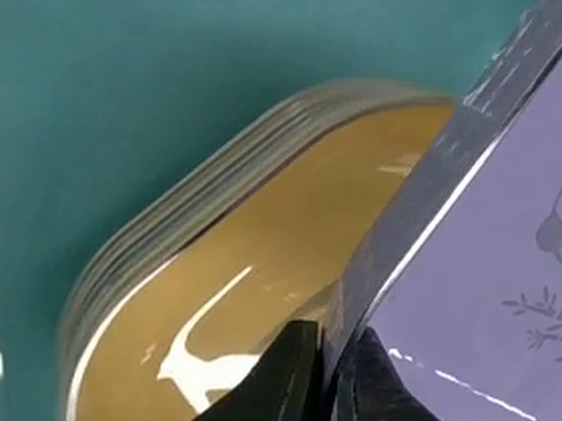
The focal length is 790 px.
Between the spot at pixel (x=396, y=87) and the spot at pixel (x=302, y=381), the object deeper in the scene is the spot at pixel (x=396, y=87).
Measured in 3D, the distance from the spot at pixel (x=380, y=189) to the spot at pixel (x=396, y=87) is 2 inches.
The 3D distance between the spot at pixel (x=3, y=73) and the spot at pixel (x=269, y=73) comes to 3 inches.
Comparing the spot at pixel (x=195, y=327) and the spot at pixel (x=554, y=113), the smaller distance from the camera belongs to the spot at pixel (x=554, y=113).
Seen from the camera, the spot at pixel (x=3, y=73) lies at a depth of 9 inches.
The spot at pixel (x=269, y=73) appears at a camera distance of 10 inches.
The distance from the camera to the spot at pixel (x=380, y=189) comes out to 8 inches.
